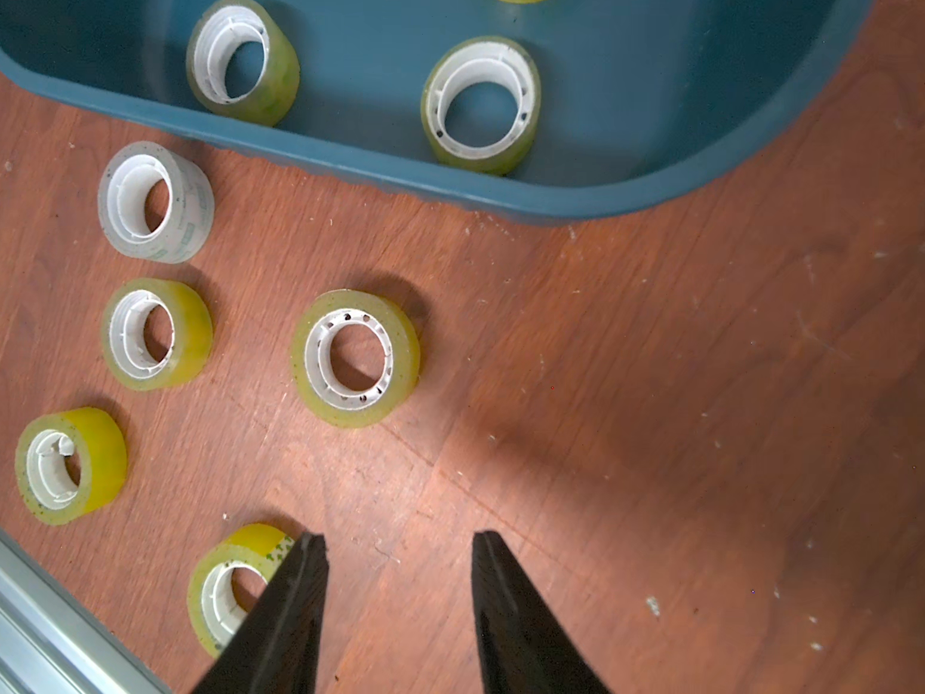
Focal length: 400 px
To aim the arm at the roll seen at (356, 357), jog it 22 millimeters left and 5 millimeters up.
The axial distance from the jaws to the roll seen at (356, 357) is 81 millimeters.
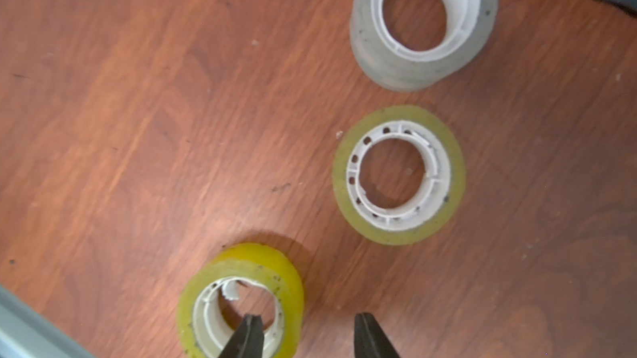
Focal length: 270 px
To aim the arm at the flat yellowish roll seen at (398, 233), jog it 30 millimeters right and 28 millimeters up.
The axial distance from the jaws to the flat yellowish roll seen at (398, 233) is 17 millimeters.
